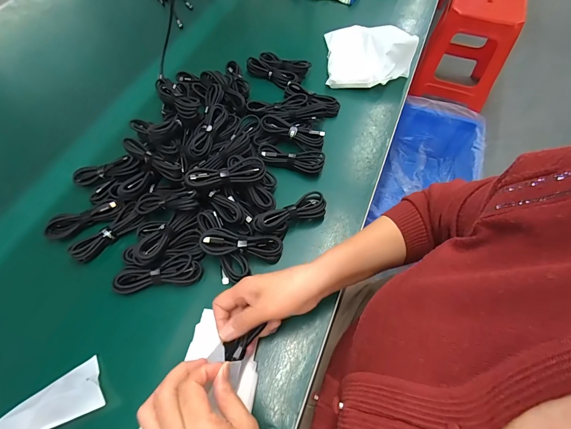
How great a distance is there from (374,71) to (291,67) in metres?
0.164

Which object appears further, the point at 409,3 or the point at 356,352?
the point at 409,3

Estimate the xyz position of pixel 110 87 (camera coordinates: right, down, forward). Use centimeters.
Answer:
(-38.6, -27.9, 67.2)

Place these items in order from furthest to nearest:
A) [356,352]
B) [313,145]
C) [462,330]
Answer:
[313,145], [356,352], [462,330]

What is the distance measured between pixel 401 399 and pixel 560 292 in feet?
0.398

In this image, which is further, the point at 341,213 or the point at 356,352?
the point at 341,213

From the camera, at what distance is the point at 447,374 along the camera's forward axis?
20.3 centimetres

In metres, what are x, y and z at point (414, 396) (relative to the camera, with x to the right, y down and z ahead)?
(0.090, 0.126, 0.212)

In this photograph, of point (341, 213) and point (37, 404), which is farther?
point (341, 213)

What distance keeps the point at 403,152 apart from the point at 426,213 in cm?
123.6

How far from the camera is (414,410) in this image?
0.206 metres

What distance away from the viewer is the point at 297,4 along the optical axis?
2.668 ft

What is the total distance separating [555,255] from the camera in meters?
0.197

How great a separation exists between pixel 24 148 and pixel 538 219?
75.4 cm

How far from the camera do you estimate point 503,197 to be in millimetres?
233

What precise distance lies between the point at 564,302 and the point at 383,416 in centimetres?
13.5

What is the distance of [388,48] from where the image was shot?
0.580m

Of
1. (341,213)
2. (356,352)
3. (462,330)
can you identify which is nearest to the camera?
(462,330)

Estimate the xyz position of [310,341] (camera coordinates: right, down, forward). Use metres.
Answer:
(0.031, 0.159, 0.381)

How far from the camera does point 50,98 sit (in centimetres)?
64.6

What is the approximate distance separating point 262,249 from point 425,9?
0.786 meters

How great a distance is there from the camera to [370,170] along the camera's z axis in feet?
1.687

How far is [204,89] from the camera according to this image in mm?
589
